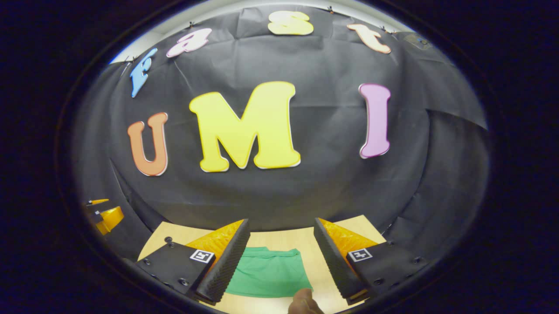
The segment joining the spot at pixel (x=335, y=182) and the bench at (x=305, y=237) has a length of 30 cm.
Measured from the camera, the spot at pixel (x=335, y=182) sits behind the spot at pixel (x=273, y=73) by 12 cm.
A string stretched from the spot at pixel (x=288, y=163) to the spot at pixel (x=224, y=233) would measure 37 cm.
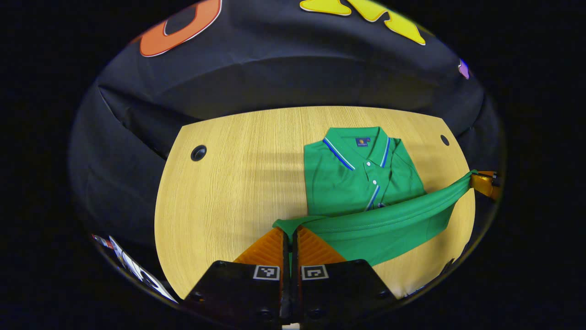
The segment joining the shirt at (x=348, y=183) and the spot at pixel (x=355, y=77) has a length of 31 cm.
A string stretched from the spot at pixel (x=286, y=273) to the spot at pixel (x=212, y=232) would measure 26 cm.
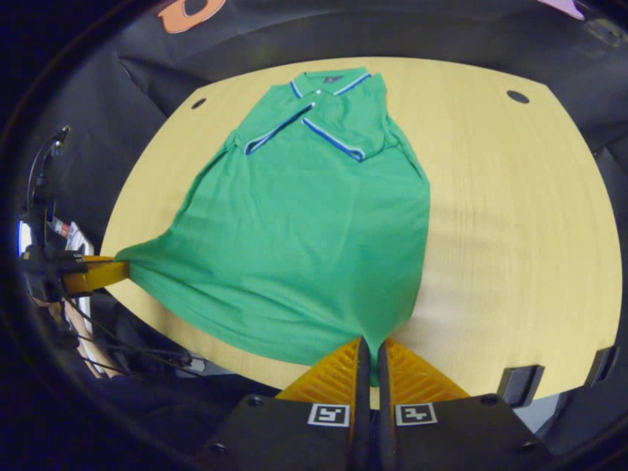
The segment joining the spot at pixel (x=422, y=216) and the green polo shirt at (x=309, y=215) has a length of 14 cm.
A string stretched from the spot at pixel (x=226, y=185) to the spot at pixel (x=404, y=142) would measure 28 cm.
